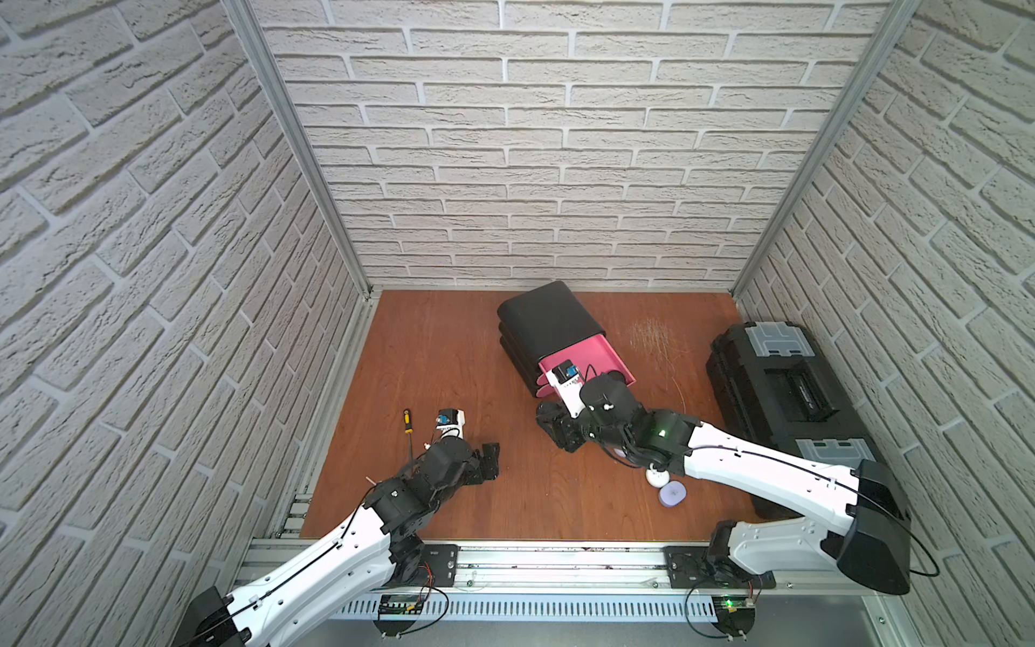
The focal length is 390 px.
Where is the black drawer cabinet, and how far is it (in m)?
(538, 325), 0.962 m
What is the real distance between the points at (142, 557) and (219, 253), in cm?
47.3
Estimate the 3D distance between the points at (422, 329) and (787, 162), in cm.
103.7
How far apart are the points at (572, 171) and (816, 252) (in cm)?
61.3
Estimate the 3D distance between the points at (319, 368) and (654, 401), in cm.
87.2
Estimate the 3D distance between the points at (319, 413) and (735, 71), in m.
1.24
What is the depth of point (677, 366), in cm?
105.8
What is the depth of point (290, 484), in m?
0.90
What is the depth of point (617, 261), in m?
1.19
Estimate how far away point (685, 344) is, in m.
1.11
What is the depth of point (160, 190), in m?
0.56
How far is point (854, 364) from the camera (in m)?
0.82
